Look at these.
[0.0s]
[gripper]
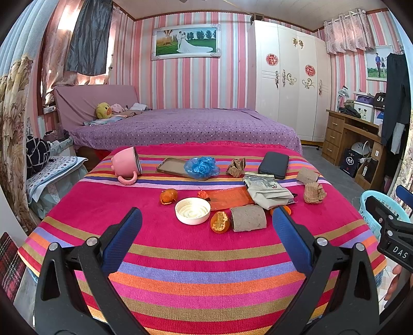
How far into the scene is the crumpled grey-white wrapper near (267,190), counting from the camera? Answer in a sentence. The crumpled grey-white wrapper near (267,190) sits about 27.2cm away.
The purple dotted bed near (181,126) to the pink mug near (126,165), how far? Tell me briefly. Just about 84.1cm.
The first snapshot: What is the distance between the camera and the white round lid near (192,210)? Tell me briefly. About 26.8cm from the camera.
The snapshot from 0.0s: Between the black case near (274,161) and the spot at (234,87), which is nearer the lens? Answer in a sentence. The black case near (274,161) is closer to the camera.
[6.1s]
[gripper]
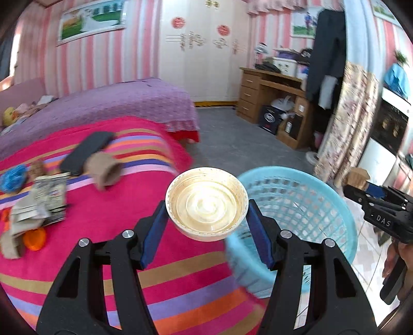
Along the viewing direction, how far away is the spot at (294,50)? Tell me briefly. Close to 142.1cm.
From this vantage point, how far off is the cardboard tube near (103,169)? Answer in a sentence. The cardboard tube near (103,169) sits about 19.8cm away.
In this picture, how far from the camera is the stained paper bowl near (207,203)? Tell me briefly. Estimated at 11.7cm.
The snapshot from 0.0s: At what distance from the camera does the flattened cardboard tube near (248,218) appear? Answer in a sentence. That's 23.4cm.
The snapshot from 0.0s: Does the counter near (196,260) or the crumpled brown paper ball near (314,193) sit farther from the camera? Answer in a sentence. That's the crumpled brown paper ball.
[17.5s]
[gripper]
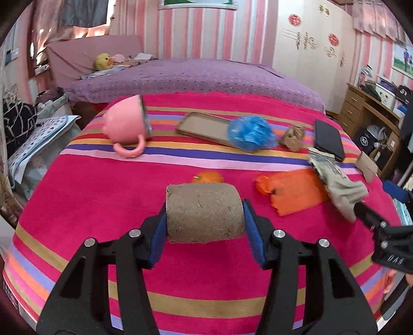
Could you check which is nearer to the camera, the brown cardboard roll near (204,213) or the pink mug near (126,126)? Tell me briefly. Closer: the brown cardboard roll
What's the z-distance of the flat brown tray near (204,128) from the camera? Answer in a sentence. It's roughly 28.2cm from the lens.
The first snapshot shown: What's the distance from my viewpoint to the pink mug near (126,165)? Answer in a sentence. That's 36.0cm.
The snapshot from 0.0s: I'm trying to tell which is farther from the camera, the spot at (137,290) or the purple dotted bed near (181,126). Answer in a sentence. The more distant is the purple dotted bed near (181,126).
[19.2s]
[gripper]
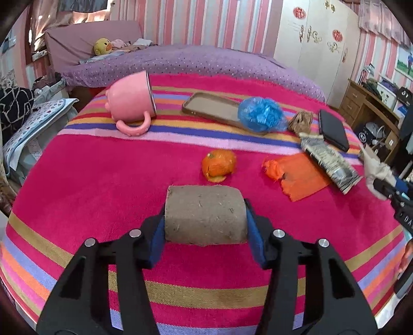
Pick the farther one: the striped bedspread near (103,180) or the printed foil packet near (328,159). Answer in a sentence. The printed foil packet sits farther back.
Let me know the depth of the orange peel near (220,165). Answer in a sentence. It's about 15.8cm away.
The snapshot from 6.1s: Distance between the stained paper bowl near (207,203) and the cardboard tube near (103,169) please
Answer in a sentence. I get 17.2cm.
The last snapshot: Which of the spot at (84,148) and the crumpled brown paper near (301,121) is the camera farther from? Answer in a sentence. The farther one is the crumpled brown paper near (301,121).
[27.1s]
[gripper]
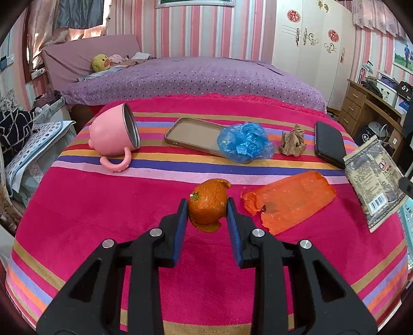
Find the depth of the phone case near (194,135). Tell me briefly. About 26.4cm from the camera.
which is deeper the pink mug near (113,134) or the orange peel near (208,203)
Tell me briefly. The pink mug, I'd say.
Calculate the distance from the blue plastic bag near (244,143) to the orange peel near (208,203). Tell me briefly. 11.1cm or so.
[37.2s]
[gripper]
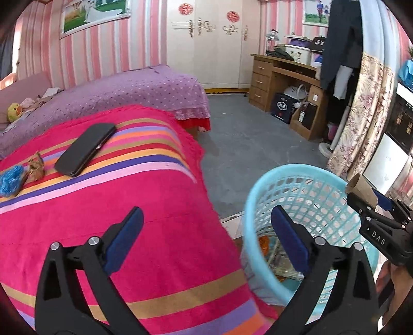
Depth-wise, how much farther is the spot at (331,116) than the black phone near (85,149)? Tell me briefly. Around 94.0cm deeper.
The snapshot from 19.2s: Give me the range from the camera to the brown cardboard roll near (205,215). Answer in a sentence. It's 9.5cm away.
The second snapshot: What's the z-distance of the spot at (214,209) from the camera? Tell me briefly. Roughly 11.3cm.
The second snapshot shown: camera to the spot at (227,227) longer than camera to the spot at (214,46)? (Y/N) N
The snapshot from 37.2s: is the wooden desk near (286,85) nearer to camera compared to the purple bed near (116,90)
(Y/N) N
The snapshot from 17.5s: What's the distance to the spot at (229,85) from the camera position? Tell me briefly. 86.0cm or so.
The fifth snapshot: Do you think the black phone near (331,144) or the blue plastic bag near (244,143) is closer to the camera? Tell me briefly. The blue plastic bag, I think.
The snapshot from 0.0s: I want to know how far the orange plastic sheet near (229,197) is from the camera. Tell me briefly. Approximately 31.9cm.
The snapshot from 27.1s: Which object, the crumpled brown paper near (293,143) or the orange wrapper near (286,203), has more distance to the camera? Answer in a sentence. It would be the crumpled brown paper.
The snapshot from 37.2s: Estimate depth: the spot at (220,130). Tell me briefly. 140.3cm from the camera.
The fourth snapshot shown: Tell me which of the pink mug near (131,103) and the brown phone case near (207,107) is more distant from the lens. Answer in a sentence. The brown phone case is deeper.
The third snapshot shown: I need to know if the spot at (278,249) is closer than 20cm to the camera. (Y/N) Y
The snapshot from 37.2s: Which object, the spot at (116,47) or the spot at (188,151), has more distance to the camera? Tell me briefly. Farther: the spot at (116,47)
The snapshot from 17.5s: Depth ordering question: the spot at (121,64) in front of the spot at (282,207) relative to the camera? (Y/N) N
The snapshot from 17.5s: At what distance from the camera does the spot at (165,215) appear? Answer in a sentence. It's roughly 10.1cm from the lens.
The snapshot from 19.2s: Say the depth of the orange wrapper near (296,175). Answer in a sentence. The orange wrapper near (296,175) sits about 17.6cm away.
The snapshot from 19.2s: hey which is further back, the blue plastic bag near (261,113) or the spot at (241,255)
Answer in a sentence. It's the blue plastic bag near (261,113).
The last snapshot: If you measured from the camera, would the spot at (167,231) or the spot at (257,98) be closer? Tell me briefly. Going with the spot at (167,231).
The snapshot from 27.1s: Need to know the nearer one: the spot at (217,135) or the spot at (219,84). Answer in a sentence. It looks like the spot at (217,135) is nearer.
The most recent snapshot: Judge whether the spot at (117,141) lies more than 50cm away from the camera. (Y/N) N
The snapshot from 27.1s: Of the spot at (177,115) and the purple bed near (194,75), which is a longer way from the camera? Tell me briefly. The purple bed near (194,75), by depth.
